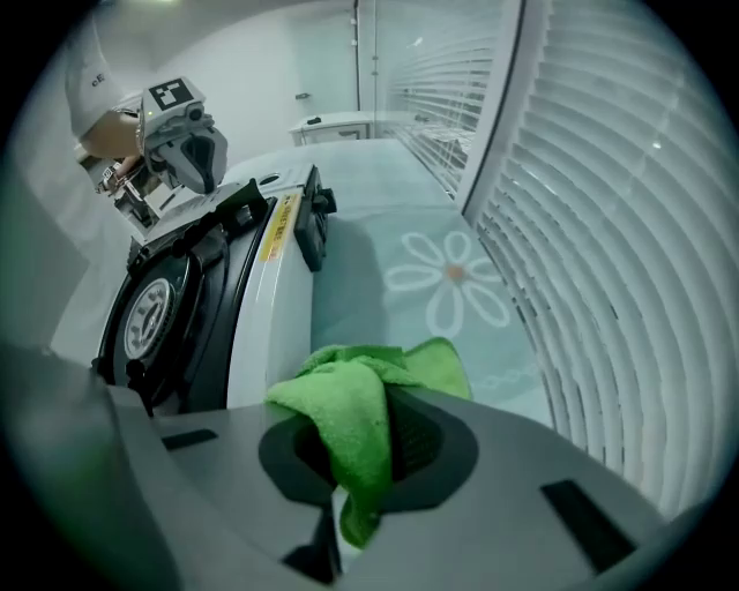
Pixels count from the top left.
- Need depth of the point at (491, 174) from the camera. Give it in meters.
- 0.189 meters.
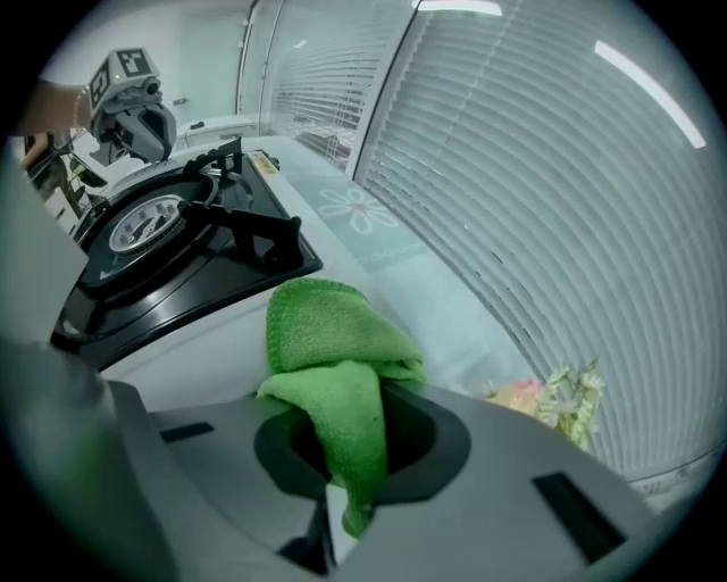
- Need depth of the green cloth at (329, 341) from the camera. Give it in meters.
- 0.092 meters.
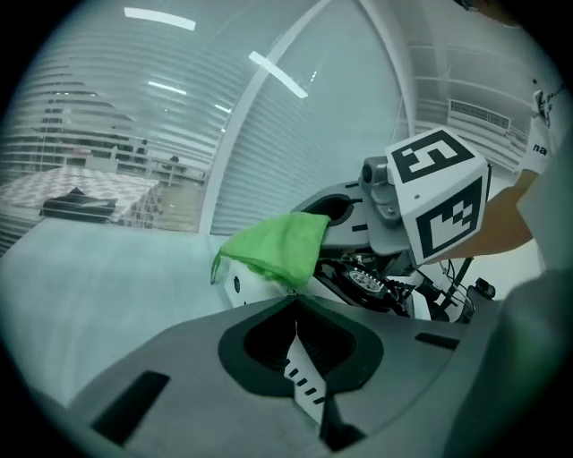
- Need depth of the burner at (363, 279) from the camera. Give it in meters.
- 0.242 meters.
